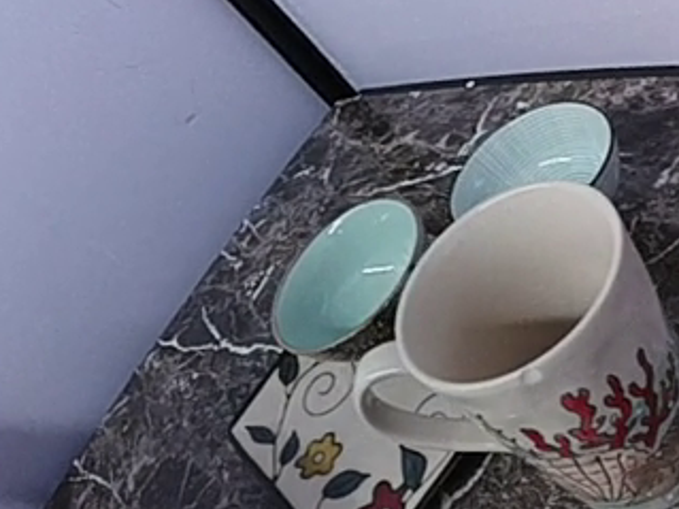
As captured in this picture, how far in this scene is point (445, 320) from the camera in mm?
288

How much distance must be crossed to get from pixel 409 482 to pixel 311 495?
7.4cm

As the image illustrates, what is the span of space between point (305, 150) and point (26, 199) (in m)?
0.314

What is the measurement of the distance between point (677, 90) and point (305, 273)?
0.292 metres

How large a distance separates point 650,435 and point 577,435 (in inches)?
1.36

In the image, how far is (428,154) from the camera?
2.083 ft

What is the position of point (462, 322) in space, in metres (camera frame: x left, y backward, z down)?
(-0.050, -0.294, 0.028)

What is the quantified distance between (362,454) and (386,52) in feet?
1.595

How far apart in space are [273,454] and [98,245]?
397mm

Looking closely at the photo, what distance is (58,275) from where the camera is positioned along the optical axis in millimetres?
756

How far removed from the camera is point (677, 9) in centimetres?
46.5

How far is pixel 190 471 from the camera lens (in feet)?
1.868

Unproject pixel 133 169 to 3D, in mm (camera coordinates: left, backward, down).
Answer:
(230, -792, -97)

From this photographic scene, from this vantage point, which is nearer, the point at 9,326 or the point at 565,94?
the point at 565,94

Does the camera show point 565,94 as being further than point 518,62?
No

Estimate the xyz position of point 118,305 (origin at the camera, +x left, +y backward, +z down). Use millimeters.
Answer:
(249, -794, 55)

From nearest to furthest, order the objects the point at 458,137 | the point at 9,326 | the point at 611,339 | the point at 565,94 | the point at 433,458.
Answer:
1. the point at 611,339
2. the point at 433,458
3. the point at 565,94
4. the point at 458,137
5. the point at 9,326

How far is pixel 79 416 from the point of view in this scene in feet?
2.555

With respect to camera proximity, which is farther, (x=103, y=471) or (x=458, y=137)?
(x=103, y=471)

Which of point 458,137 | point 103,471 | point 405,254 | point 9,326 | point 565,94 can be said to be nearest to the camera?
point 405,254

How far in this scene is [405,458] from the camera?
40.7 cm

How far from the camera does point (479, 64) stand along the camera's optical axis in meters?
0.693

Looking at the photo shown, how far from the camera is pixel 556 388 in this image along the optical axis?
22.3 centimetres
